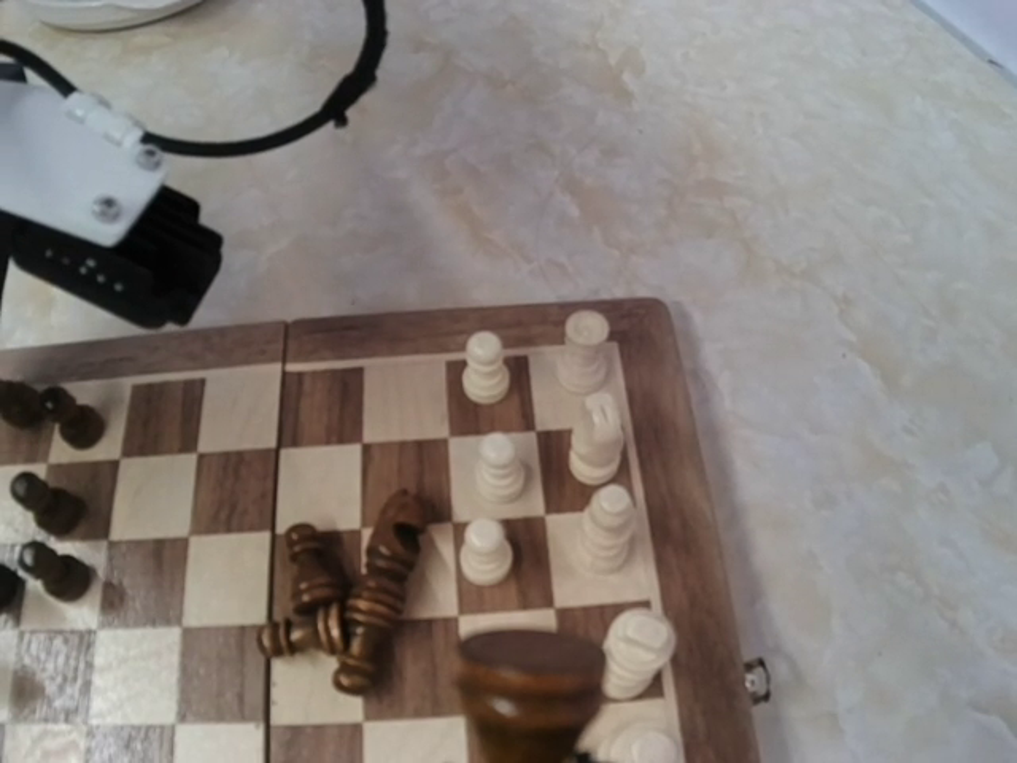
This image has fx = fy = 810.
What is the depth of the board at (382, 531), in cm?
27.1
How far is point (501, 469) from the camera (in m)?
0.243
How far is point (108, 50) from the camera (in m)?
0.436
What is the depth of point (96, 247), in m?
0.187
